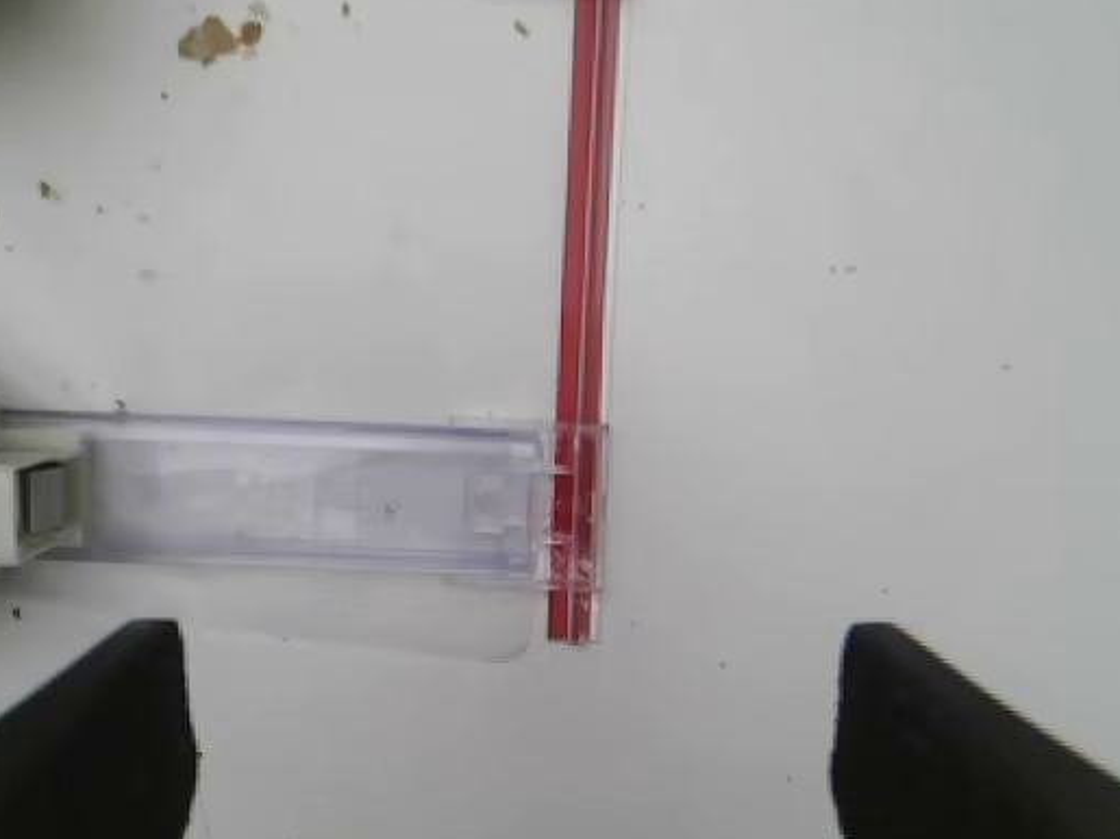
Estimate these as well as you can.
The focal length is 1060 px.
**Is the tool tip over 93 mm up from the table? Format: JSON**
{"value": true}

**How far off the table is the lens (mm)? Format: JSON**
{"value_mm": 244}

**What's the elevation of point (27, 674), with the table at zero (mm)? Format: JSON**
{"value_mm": 0}

